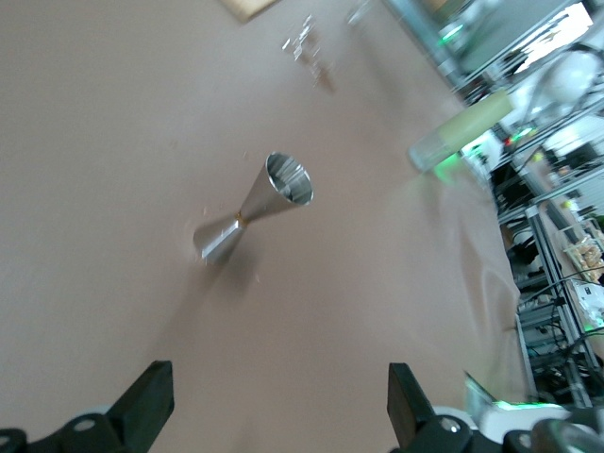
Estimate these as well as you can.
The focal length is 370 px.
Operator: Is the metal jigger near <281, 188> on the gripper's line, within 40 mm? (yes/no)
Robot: No.
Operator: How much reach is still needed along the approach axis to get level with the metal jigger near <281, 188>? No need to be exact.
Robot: Approx. 14 cm.
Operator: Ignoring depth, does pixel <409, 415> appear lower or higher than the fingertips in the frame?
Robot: Lower.
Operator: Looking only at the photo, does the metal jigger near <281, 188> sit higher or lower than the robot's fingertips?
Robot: Higher.
